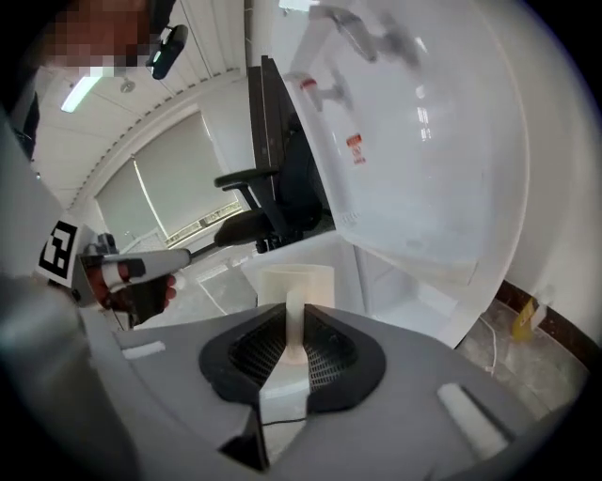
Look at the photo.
Kindly provide the distance between the surface at (198, 218) and the surface at (340, 286).
(A) 8.27 m
(B) 1.50 m
(C) 2.66 m
(D) 4.69 m
C
Please tell me the depth of the surface at (368, 298) as seen from the camera.
(A) 0.64 m
(B) 1.01 m
(C) 0.40 m
(D) 0.25 m
C
Find the distance between the surface at (340, 286) and the camera.
(A) 0.27 m
(B) 0.53 m
(C) 0.38 m
(D) 0.75 m
C
